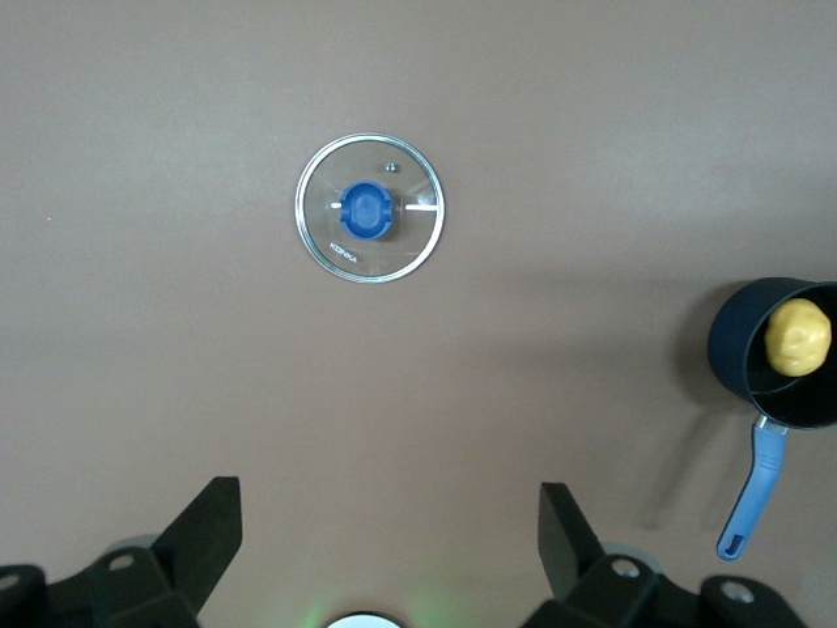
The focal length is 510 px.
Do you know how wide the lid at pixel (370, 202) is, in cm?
It measures about 17.3 cm.
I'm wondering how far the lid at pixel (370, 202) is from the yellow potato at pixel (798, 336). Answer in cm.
Straight line: 49.9 cm.
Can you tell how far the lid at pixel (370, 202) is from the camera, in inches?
Depth: 21.2 in.
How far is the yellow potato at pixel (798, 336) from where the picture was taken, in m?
Close to 0.565 m.
